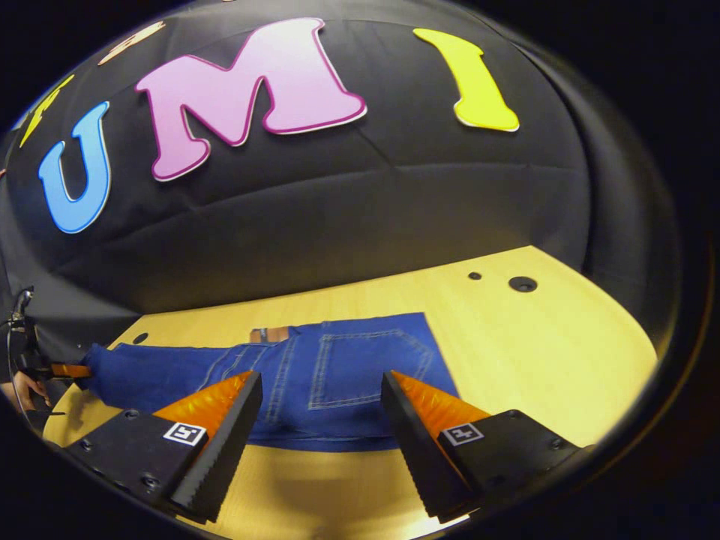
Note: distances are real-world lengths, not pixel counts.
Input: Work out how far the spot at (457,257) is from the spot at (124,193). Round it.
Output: 69 centimeters
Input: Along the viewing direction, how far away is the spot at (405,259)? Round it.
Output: 45 centimeters
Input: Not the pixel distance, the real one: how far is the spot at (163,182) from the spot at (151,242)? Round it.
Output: 15 centimeters
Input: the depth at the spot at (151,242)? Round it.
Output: 35 centimeters
